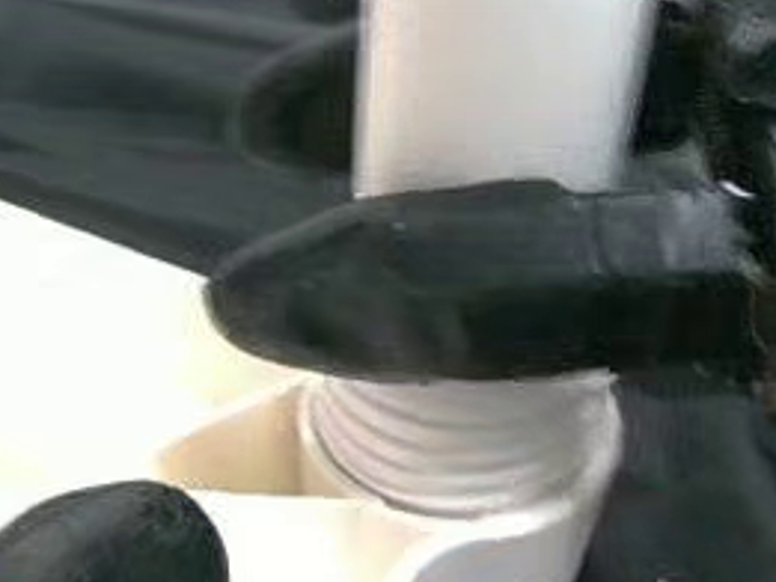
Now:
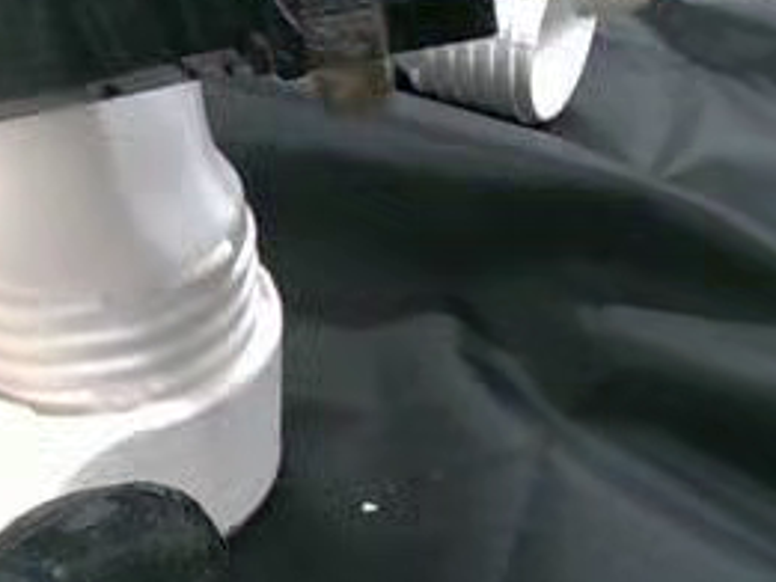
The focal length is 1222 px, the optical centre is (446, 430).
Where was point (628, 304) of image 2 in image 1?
out of view
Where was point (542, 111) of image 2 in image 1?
out of view
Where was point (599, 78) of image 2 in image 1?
out of view
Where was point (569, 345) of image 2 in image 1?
out of view
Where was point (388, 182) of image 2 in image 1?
hidden
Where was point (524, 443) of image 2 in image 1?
out of view
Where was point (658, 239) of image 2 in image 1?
out of view
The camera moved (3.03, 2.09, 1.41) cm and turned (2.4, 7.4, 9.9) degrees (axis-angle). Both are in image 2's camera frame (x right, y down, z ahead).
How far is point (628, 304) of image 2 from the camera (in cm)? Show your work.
Match in image 1: out of view, so can't triangulate
Estimated depth: about 27.2 cm
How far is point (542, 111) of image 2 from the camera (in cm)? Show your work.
Match in image 1: out of view, so can't triangulate
Estimated depth: about 30.5 cm
